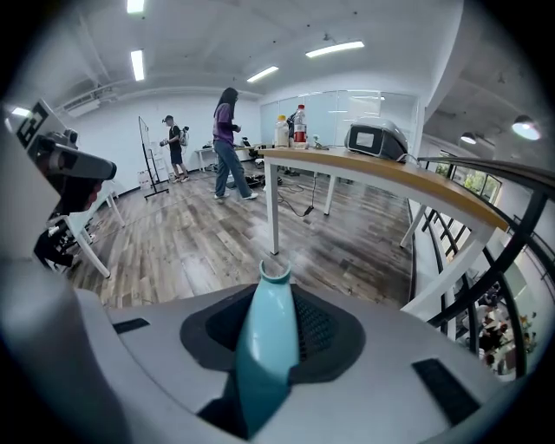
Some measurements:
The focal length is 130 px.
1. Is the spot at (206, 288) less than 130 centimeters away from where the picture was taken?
Yes.
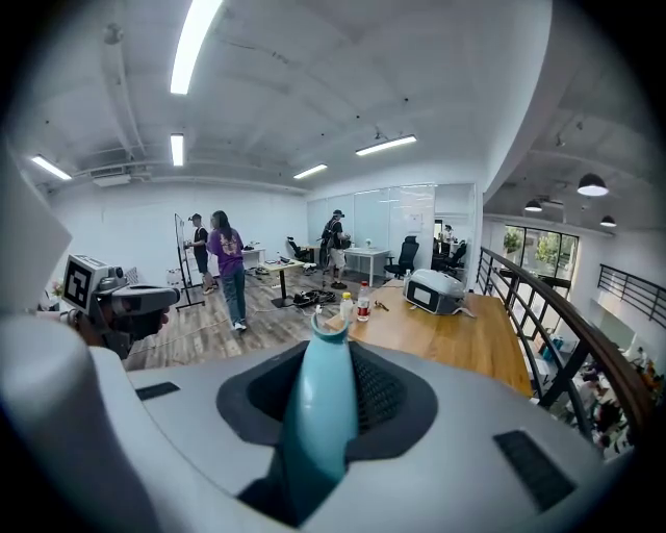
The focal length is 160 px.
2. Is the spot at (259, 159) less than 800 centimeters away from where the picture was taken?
Yes.
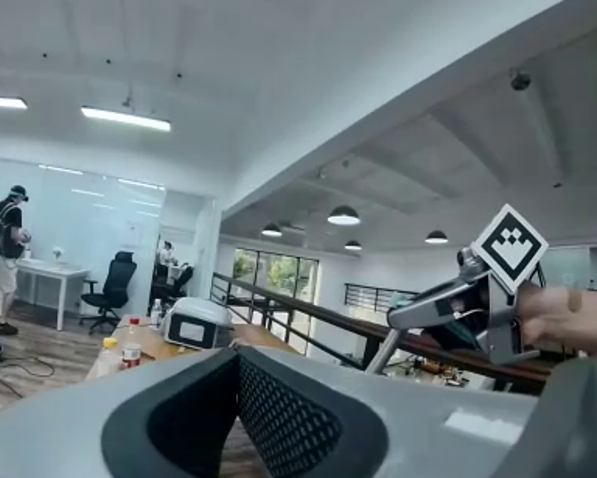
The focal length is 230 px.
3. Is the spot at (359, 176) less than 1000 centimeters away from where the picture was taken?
Yes.
